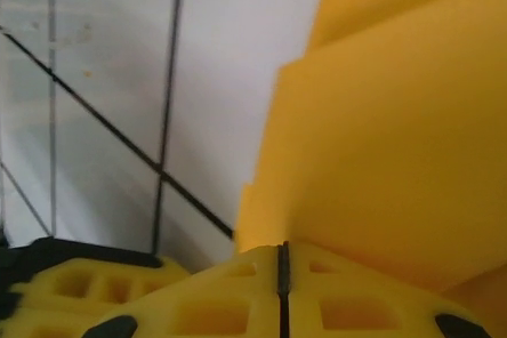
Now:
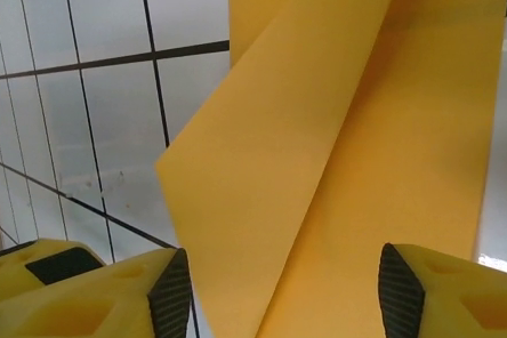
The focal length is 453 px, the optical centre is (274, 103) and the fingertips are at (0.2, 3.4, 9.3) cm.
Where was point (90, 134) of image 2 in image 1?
out of view
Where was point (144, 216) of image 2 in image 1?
[109, 98]
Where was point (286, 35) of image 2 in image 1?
out of view
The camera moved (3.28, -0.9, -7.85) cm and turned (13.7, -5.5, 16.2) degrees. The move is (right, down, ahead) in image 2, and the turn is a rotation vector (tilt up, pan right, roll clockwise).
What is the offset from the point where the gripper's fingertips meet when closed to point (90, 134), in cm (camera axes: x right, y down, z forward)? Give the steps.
In image 1: out of view, so can't triangulate
Depth by eye ≈ 29.4 cm
Right of the camera = (x − centre x) × depth ÷ focal length = (90 − 274) × 29.4 ÷ 453 = -11.9 cm
Down from the camera = (y − centre y) × depth ÷ focal length = (134 − 103) × 29.4 ÷ 453 = 2.0 cm
From the fingertips = (right, down, depth) − fingertips = (-11.9, 2.0, 29.4) − (0.2, 3.4, 9.3) = (-12.1, -1.4, 20.1) cm
If I closed now, would that point be between the fingertips? no
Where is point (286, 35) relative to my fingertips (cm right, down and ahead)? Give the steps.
In image 1: out of view, so can't triangulate
Depth by eye ≈ 11.7 cm
Right of the camera = (x − centre x) × depth ÷ focal length = (286 − 274) × 11.7 ÷ 453 = 0.3 cm
Down from the camera = (y − centre y) × depth ÷ focal length = (35 − 103) × 11.7 ÷ 453 = -1.8 cm
From the fingertips = (right, down, depth) − fingertips = (0.3, -1.8, 11.7) − (0.2, 3.4, 9.3) = (0.1, -5.2, 2.4) cm
If I closed now, would that point be between the fingertips? no
